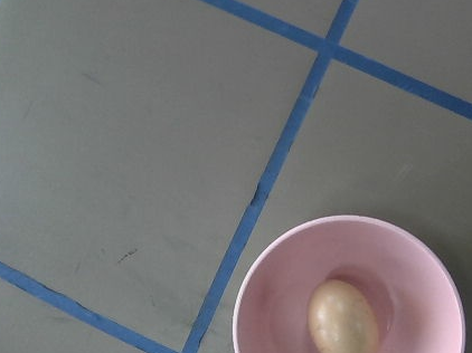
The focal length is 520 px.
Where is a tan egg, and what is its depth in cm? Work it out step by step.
Pixel: (341, 316)
Edges: (311, 335), (373, 314)
Span in pixels = sqrt((373 - 311)^2 + (335 - 314)^2) = 65 px
Actual span ≈ 4.3 cm
Distance = focal length * actual span / span in pixels = 520 * 4.3 / 65 = 34.4 cm
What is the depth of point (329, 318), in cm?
33.4
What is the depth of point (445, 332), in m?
0.307
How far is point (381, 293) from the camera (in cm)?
34.3
